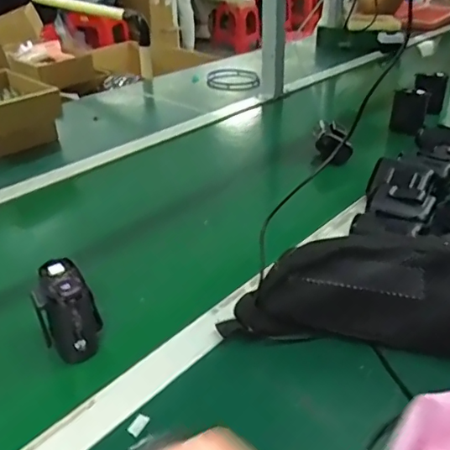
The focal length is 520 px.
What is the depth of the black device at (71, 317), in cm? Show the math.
Opposite edges: (49, 260), (84, 361)
Real span ~ 10.3 cm
Apparent span = sqrt((84 - 49)**2 + (361 - 260)**2) = 107 px
Depth = focal length * real span / apparent span = 520 * 10.3 / 107 = 50.1 cm
